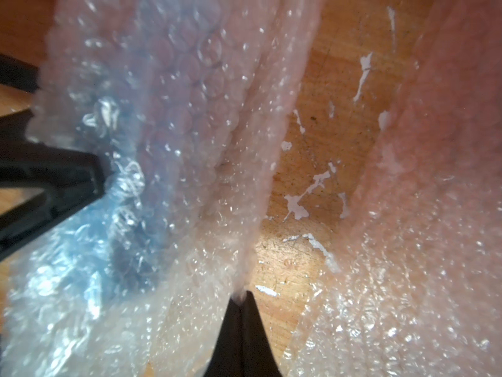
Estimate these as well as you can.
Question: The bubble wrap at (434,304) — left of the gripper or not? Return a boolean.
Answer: false

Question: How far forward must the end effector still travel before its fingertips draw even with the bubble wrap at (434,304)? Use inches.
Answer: around 0.8 in

